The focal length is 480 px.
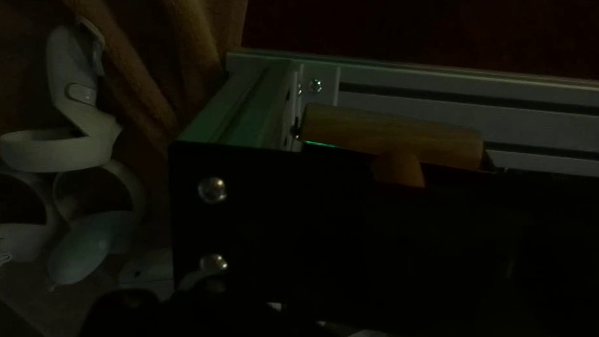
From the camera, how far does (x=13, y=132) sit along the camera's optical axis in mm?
486

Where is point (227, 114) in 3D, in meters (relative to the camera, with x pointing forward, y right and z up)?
(0.257, -0.039, 0.029)

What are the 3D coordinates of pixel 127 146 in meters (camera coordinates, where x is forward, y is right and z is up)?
(0.474, -0.170, 0.021)

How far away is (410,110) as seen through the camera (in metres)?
0.42

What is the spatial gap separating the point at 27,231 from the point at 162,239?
13.4 cm

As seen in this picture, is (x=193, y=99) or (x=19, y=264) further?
(x=19, y=264)

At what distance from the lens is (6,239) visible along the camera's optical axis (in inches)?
18.43

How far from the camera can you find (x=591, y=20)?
16.55 inches

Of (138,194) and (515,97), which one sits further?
(138,194)

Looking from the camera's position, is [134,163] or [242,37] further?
[134,163]

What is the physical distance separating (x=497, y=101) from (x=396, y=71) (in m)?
0.09

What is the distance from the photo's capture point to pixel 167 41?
0.43m

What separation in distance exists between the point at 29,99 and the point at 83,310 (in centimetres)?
26.1

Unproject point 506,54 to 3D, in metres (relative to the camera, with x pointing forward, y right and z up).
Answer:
(0.436, 0.186, 0.102)

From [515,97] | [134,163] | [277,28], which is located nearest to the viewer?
[515,97]

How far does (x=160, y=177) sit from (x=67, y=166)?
0.09 metres

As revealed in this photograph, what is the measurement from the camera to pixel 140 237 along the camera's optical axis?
508 millimetres

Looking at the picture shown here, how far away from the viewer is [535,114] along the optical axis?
0.41 metres

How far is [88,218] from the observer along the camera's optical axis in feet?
1.51

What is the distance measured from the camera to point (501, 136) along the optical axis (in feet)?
1.39

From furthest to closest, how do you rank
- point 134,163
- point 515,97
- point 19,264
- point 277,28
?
point 19,264 > point 134,163 > point 277,28 > point 515,97

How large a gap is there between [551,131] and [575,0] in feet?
0.37

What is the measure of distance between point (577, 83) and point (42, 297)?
2.016 feet
